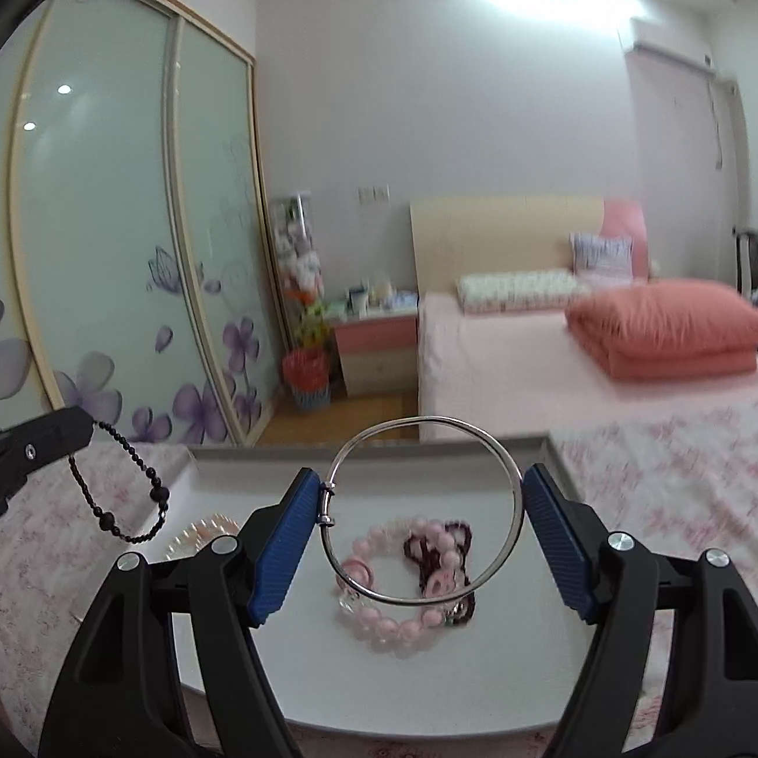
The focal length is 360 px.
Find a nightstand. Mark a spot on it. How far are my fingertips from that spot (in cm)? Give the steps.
Where the fingertips would meet: at (426, 478), depth ≈ 12.9 cm
Nightstand: at (376, 346), depth ≈ 188.3 cm
Ahead = object depth - fingertip depth = 188.3 - 12.9 = 175.4 cm
Right of the fingertips ≈ -24.7 cm
Down from the fingertips ≈ -21.0 cm
Distance = √(ahead² + right² + down²) = √(175.4² + (-24.7)² + (-21.0)²) = 178.4 cm
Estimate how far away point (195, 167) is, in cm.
114.9
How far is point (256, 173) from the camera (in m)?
1.726
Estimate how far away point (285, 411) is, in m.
1.926
